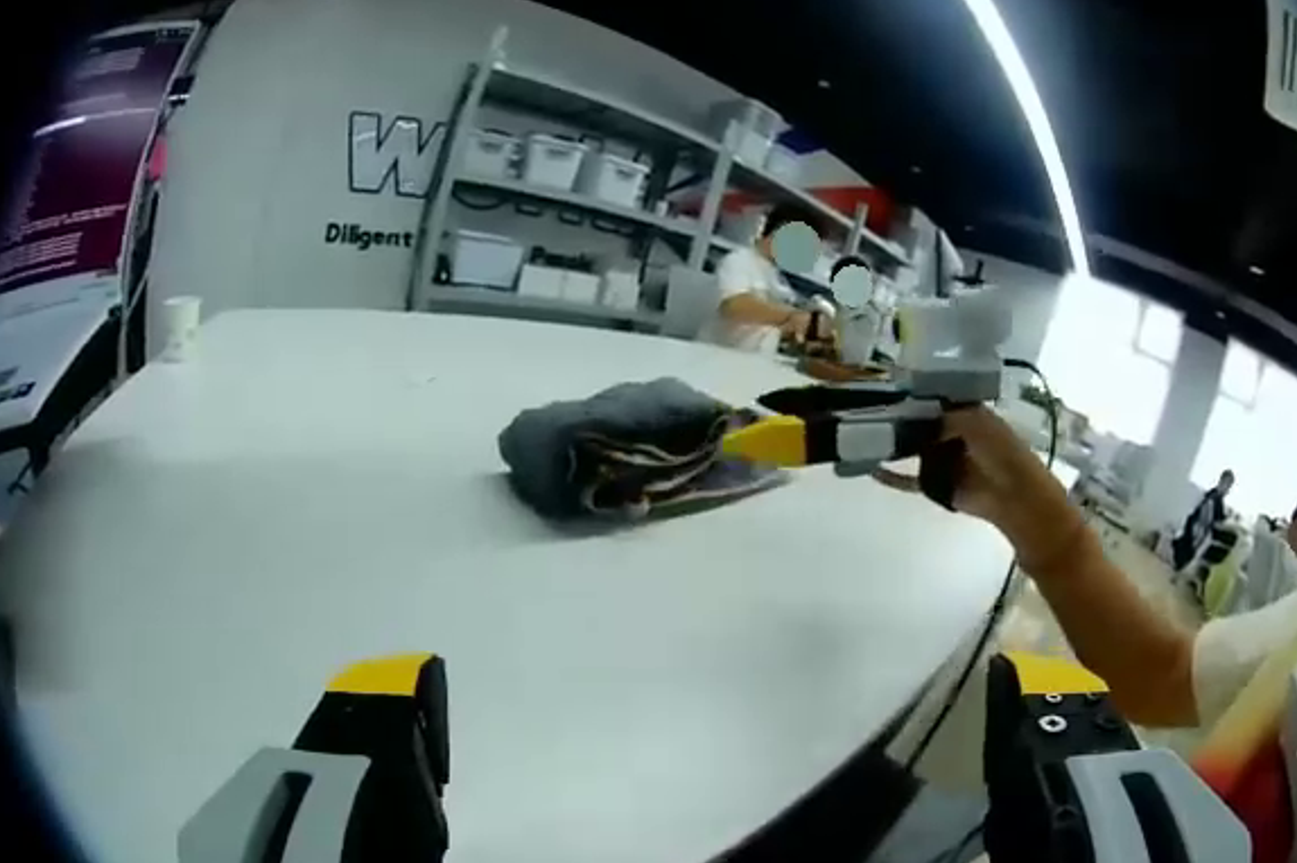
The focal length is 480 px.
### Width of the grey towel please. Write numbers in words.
Four inches.

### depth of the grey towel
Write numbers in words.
Fourteen inches.

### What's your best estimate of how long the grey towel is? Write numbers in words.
Seven inches.

